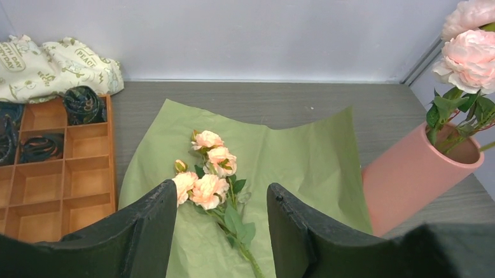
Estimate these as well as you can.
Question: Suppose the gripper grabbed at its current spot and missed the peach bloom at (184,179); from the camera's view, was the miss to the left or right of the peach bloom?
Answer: right

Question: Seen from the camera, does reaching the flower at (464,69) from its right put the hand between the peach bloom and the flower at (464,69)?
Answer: no

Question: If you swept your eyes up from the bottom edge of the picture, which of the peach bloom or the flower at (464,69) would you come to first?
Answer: the peach bloom

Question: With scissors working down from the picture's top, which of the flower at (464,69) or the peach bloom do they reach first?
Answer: the flower

